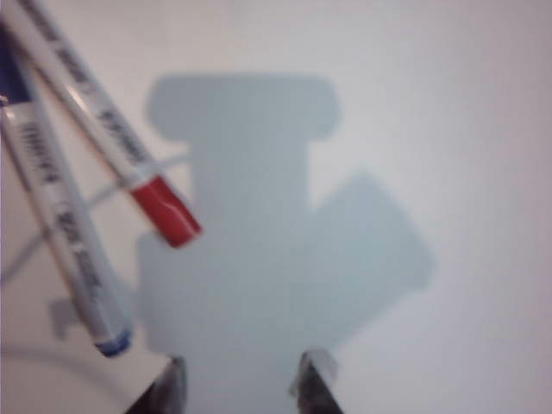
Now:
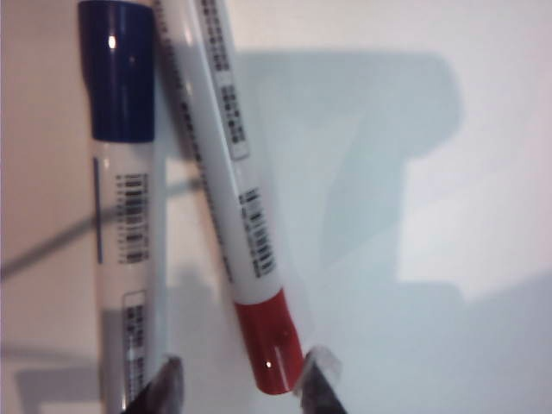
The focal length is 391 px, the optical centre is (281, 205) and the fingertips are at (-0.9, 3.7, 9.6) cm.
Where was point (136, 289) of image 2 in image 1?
[59, 201]
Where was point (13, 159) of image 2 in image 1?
out of view
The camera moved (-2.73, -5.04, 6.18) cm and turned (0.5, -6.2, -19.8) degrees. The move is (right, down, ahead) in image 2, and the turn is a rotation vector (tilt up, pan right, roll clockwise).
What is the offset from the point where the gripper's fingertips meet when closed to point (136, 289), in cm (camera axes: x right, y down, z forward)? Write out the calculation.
Same point in image 1: (59, 201)
Lens distortion: small
Without the rotation = (59, 201) rotated by (-0.5, 6.2, 19.8) degrees = (124, 140)
Disparity in y = 140 - 289 = -149 px
Pixels from centre = 140 - 205 = -65 px
Depth = (focal length × move down - pixels from centre × move ahead) / disparity = (391 × (-5.04) - (-65) × 6.18) / (-149) = (-1970.64 - (-401.7)) / (-149) = -1568.94 / (-149) = 10.5 cm
Right of the camera = (x - centre x) × depth / focal length = (136 - 281) × 10.5 / 391 = -3.9 cm
Down from the camera = (y - centre y) × depth / focal length = (289 - 205) × 10.5 / 391 = 2.3 cm
Offset = (right, down, depth) - fingertips = (-3.9, 2.3, 10.5) - (-0.9, 3.7, 9.6) = (-3.0, -1.4, 0.9) cm
Between the fingers? no
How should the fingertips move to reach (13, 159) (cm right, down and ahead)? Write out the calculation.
Same point in image 1: out of view, so can't triangulate
Depth by eye ≈ 10.8 cm
Right of the camera = (x - centre x) × depth / focal length = (13 - 281) × 10.8 / 391 = -7.4 cm
Down from the camera = (y - centre y) × depth / focal length = (159 - 205) × 10.8 / 391 = -1.3 cm
Offset = (right, down, depth) - fingertips = (-7.4, -1.3, 10.8) - (-0.9, 3.7, 9.6) = (-6.5, -5.0, 1.2) cm
Between the fingers? no
